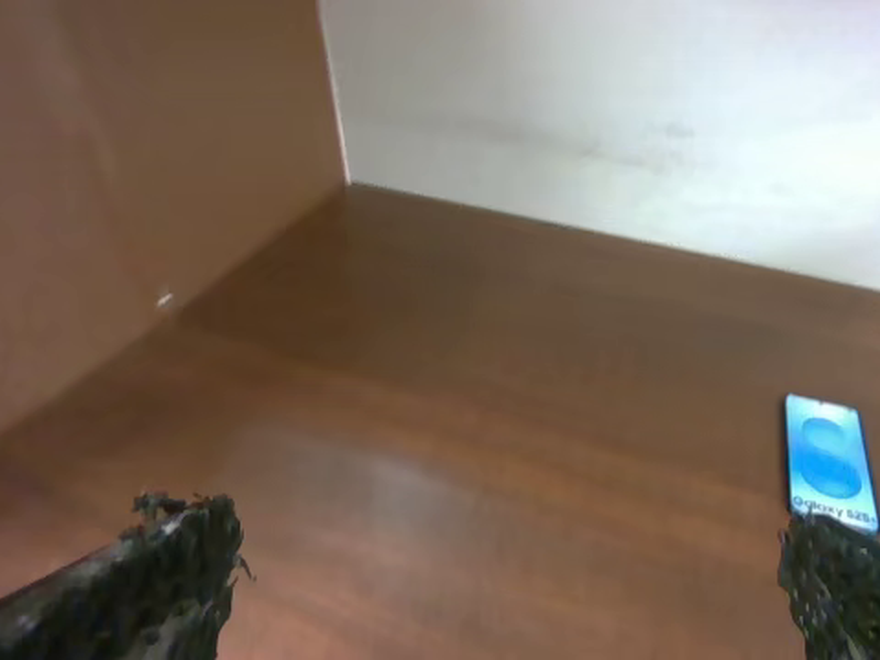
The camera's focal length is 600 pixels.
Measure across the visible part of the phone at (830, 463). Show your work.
Real span ~ 7.9 cm
Edge pixels: (789, 466), (868, 462)
Span in the image = sqrt((868 - 789)**2 + (466 - 462)**2) = 79 px
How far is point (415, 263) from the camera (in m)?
0.81
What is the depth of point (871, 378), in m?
0.68
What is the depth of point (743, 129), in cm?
76.0
